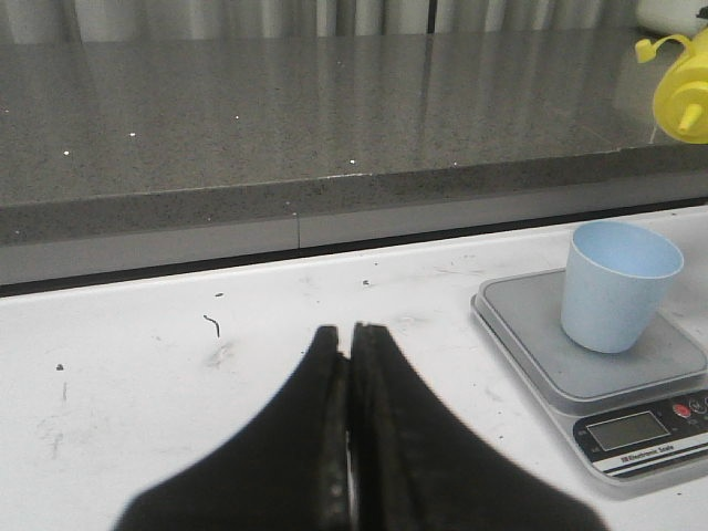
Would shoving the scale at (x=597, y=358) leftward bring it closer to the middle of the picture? Yes
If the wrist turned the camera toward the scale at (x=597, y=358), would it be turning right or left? Right
